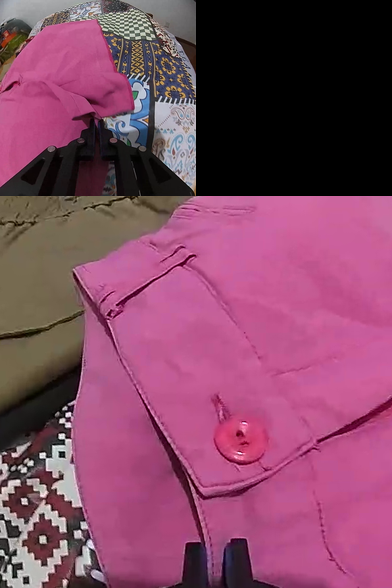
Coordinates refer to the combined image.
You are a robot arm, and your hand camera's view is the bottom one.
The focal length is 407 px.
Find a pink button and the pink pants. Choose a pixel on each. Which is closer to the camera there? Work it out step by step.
Pink button: pixel (242, 440), depth ≈ 12.8 cm
Pink pants: pixel (344, 345), depth ≈ 15.1 cm
Compare the depths: 12.8 < 15.1
Answer: pink button
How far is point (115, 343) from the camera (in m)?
0.159
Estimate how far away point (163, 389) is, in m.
0.142
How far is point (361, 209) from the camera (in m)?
0.177
